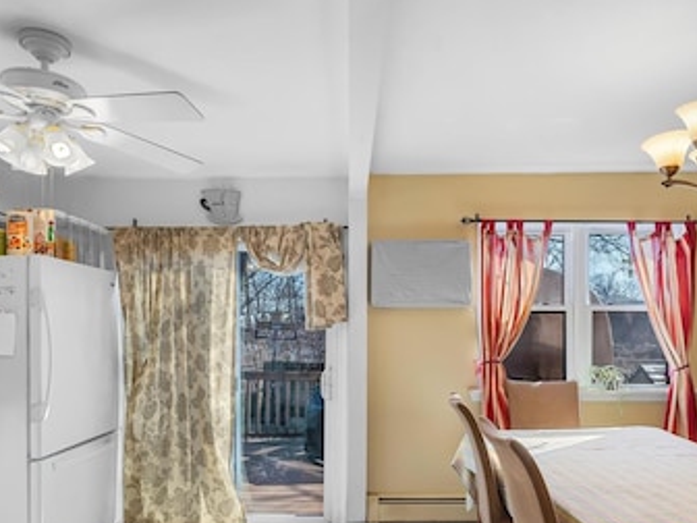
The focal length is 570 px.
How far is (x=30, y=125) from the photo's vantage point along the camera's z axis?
6.97ft

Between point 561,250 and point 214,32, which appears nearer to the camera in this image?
point 214,32

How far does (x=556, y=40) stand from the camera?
7.39 feet

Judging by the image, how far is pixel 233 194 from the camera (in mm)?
3913

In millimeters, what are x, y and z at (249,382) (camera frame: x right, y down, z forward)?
(-684, 859, 3922)

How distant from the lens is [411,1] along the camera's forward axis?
78.3 inches

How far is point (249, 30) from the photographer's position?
7.02 feet

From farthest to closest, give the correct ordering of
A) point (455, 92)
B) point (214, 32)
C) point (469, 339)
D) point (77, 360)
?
point (469, 339), point (77, 360), point (455, 92), point (214, 32)

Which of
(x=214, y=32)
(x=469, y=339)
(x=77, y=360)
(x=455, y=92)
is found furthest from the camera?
(x=469, y=339)

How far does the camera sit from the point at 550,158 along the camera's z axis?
3.67 metres

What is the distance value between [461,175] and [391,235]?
2.04ft

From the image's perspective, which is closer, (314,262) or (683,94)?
(683,94)

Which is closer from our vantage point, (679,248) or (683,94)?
(683,94)

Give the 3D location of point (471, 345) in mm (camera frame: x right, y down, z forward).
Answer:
(829, 576, 3778)

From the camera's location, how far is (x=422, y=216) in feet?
12.8

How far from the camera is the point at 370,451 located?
370 centimetres

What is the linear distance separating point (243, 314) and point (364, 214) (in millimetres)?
1073

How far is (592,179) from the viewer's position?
3899mm

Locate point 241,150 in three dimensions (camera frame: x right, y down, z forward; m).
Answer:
(-0.62, -0.63, 3.47)

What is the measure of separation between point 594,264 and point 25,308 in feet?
11.5

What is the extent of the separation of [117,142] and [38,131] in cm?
39

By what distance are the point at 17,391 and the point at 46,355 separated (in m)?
0.22

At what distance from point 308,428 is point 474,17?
2.78 metres
